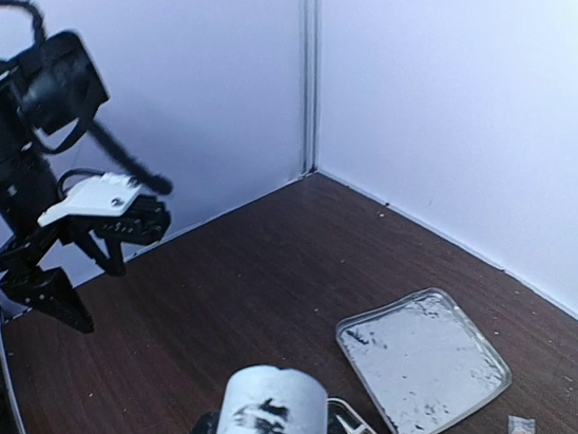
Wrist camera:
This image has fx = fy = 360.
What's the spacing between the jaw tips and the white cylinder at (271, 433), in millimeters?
29 mm

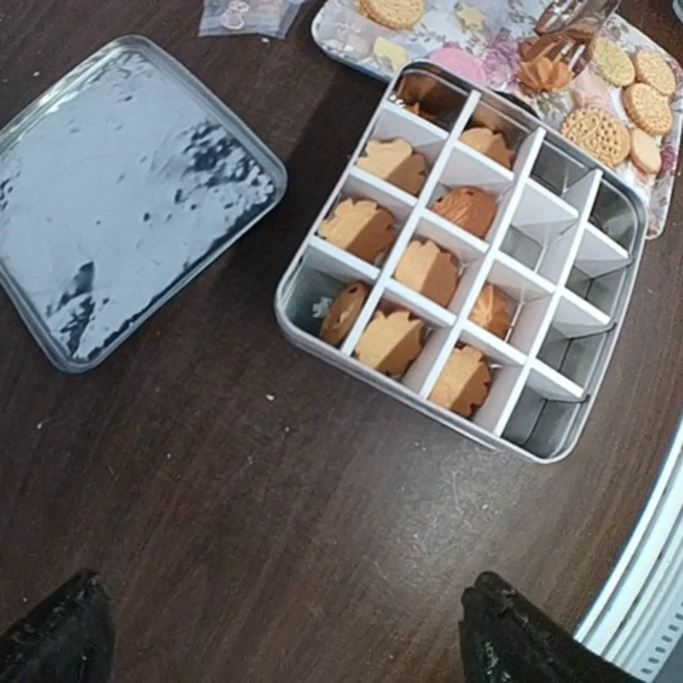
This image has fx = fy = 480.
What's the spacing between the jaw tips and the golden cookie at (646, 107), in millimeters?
431 mm

